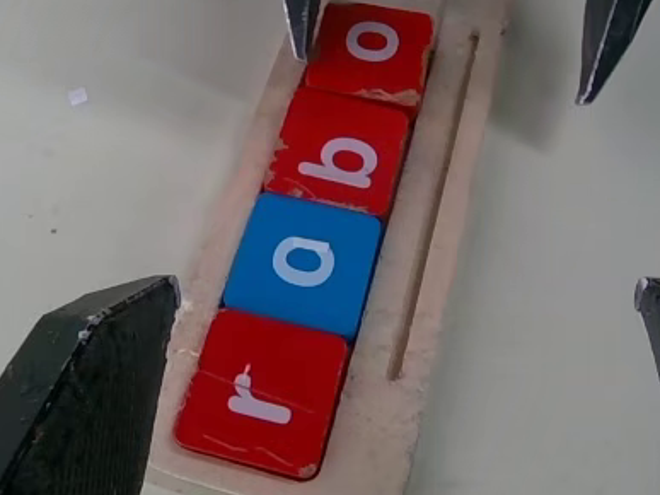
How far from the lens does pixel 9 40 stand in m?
0.196

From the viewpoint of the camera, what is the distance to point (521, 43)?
19.5cm

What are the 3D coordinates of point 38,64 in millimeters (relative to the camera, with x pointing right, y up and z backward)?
(-83, 52, -192)

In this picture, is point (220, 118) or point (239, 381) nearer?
point (239, 381)

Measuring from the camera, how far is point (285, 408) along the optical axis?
13.8 centimetres

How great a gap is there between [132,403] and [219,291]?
0.071 meters

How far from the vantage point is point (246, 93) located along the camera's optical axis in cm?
18.7

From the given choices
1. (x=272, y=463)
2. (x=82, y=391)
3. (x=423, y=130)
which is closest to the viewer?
(x=82, y=391)

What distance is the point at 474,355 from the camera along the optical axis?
15.4cm

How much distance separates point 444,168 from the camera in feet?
0.563

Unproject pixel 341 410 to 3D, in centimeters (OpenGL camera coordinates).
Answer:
(0.3, -3.5, -14.3)

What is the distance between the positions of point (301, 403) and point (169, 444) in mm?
29

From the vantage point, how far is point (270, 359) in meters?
0.143

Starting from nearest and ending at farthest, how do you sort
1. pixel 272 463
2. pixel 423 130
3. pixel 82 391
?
pixel 82 391
pixel 272 463
pixel 423 130

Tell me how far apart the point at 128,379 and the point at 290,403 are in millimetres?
60

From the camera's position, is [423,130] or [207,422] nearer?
[207,422]

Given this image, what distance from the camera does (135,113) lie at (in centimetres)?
18.5

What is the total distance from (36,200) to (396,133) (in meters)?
0.093

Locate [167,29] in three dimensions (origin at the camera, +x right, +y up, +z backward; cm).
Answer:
(-4.7, 6.3, -19.7)

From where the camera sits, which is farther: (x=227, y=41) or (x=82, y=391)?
(x=227, y=41)

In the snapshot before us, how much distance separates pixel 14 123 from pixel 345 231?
9.7 cm

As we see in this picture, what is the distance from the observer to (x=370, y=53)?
0.581 feet

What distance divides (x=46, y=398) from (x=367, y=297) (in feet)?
0.315
